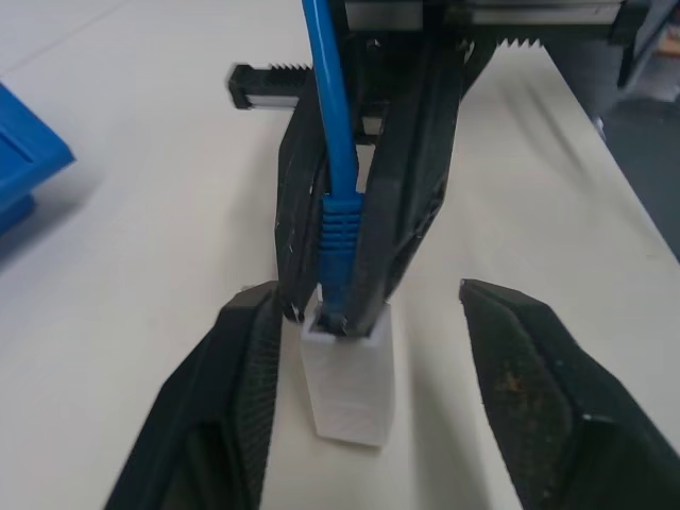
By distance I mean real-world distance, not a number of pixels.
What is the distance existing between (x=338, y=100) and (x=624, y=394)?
7.2cm

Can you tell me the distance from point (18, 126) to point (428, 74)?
0.567 feet

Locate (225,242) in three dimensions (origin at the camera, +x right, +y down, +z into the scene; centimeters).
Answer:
(-4.9, -0.6, 18.0)

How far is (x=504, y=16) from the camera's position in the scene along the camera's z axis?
4.05 inches

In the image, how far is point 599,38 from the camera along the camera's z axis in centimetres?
10.4

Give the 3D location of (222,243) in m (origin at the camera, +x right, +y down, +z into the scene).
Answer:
(-0.050, -0.006, 0.180)

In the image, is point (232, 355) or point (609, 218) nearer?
point (232, 355)

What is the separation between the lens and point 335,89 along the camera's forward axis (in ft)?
0.280

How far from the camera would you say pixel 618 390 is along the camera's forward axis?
62 mm

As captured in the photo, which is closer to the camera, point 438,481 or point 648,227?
point 438,481

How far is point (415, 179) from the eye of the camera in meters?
0.086

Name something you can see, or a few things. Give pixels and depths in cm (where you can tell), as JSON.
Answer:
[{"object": "white coupler", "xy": [349, 380], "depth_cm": 9.9}, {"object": "blue cable", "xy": [328, 126]}]

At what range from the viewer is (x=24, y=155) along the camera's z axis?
0.171 metres

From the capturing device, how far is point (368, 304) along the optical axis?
81mm

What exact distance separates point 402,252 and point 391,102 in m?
0.037

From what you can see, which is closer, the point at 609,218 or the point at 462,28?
the point at 462,28

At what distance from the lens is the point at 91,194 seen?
8.19 inches

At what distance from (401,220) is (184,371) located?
0.156 feet
